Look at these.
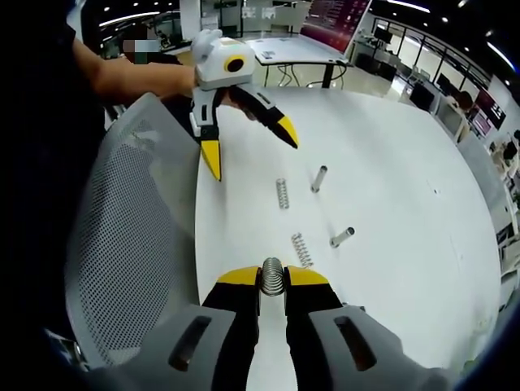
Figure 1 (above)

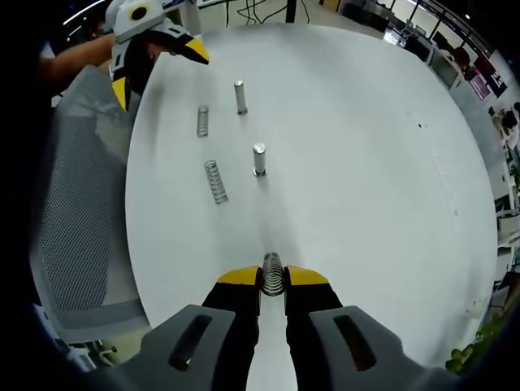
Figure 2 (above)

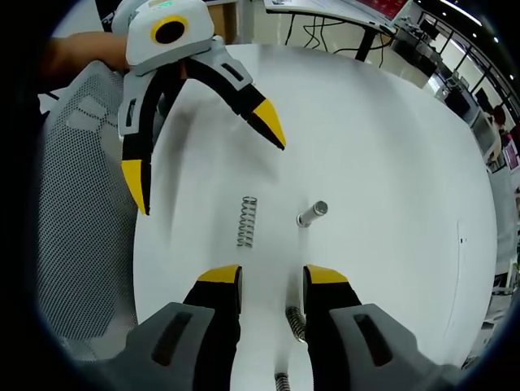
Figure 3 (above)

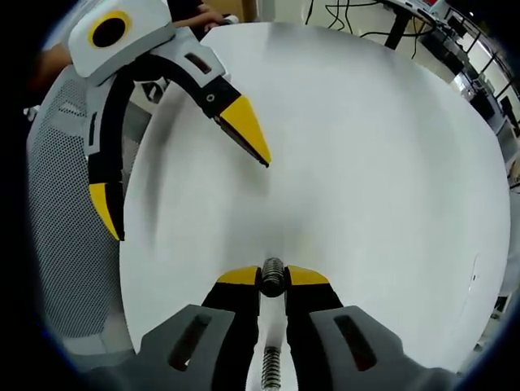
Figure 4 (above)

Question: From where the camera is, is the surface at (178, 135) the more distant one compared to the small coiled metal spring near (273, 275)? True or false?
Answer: true

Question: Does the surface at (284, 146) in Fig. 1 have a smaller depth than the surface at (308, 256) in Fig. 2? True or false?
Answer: false

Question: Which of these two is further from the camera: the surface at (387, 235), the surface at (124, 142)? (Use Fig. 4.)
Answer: the surface at (124, 142)

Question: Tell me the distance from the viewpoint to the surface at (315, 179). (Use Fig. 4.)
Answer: 15.1 cm

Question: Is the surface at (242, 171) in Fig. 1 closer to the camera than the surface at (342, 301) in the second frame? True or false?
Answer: false

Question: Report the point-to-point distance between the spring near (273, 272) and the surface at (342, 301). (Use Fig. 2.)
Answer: 13.0 cm

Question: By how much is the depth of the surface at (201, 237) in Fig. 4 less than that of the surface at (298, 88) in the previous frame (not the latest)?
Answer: 10.9 cm

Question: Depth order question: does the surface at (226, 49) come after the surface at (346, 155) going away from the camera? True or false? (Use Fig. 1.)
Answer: false

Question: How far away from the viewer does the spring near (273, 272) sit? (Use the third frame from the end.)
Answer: 11.0 cm

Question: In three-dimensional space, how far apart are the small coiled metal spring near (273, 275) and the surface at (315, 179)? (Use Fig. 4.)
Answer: 9.1 cm

